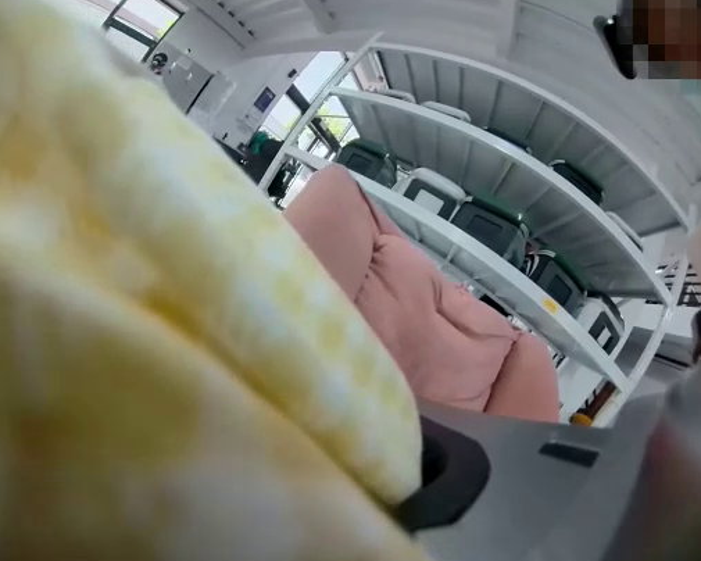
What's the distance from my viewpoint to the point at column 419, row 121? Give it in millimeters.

Maybe 822 millimeters.

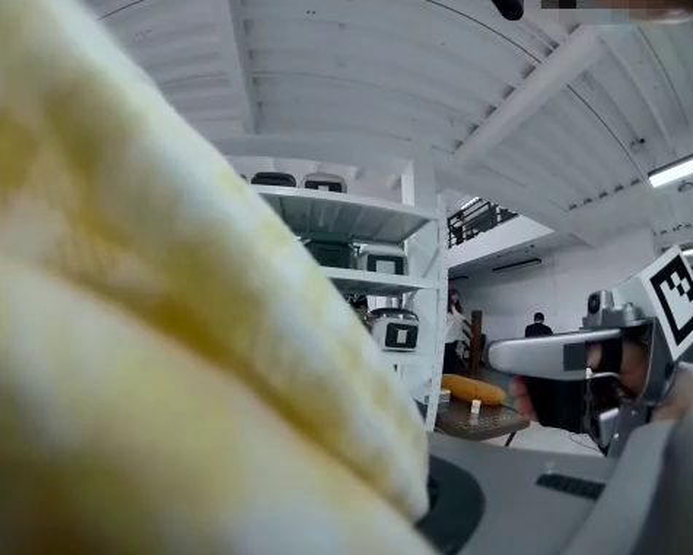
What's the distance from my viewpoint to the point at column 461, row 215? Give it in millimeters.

Maybe 4804 millimeters.

